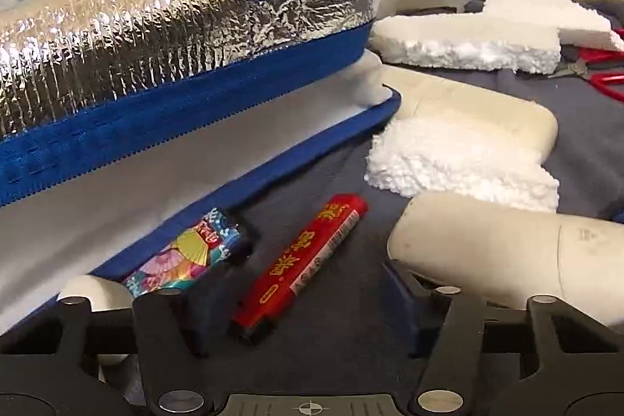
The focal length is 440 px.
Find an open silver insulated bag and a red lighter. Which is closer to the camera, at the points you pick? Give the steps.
Open silver insulated bag: at (122, 41), depth ≈ 11.3 cm
Red lighter: at (299, 260), depth ≈ 18.0 cm
Depths: 11.3 < 18.0
Closer to the camera: open silver insulated bag
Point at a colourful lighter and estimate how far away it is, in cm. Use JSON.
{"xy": [193, 248], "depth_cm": 17.7}
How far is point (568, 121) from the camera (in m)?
0.25
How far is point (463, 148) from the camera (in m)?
0.21
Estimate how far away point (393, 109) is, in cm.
23.4
